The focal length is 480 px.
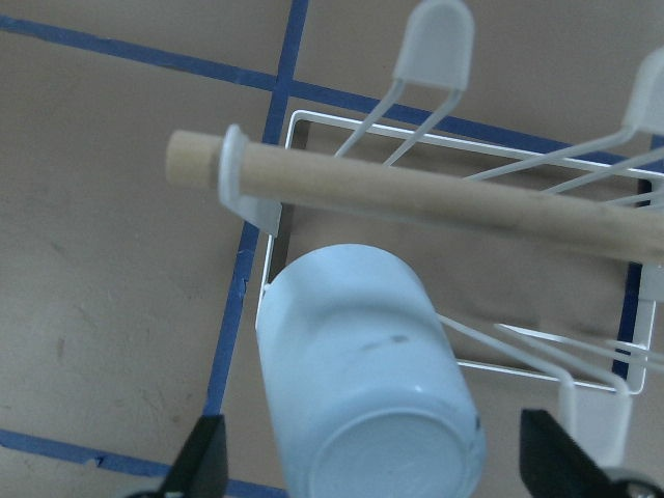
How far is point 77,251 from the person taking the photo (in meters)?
0.283

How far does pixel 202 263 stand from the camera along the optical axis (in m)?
0.285

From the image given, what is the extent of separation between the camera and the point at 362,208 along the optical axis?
119 mm

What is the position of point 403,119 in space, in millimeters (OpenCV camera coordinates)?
(41, -78, 290)

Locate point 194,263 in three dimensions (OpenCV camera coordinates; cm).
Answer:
(-8.3, 0.8, 28.5)

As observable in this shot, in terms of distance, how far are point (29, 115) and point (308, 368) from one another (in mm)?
250

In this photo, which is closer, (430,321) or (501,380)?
(430,321)

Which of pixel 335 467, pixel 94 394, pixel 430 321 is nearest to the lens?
pixel 335 467

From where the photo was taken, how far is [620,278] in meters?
0.292

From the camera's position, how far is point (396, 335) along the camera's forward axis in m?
0.149

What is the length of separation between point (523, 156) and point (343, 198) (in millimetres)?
212

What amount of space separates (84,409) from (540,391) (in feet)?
0.883

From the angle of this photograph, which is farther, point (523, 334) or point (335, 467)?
point (523, 334)

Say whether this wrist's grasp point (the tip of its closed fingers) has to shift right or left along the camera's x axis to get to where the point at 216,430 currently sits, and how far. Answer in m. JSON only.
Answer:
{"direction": "left", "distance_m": 0.045}

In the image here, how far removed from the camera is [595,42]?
29.7cm

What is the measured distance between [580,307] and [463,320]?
0.072m

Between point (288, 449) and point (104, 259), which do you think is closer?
point (288, 449)

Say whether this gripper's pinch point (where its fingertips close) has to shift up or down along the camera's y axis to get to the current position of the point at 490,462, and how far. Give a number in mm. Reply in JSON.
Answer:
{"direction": "down", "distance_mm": 70}

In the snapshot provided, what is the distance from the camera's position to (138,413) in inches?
11.09

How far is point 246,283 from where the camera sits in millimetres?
286

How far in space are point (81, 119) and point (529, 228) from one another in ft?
0.881

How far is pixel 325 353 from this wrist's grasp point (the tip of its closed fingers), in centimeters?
3.3

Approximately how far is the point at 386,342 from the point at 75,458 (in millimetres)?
234

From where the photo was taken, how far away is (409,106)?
29.1 cm

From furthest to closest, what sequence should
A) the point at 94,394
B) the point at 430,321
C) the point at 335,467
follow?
the point at 94,394 → the point at 430,321 → the point at 335,467

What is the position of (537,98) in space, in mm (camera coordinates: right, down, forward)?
(124, -92, 294)

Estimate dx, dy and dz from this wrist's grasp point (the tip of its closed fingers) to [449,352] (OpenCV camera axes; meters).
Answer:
(0.027, -0.023, 0.001)
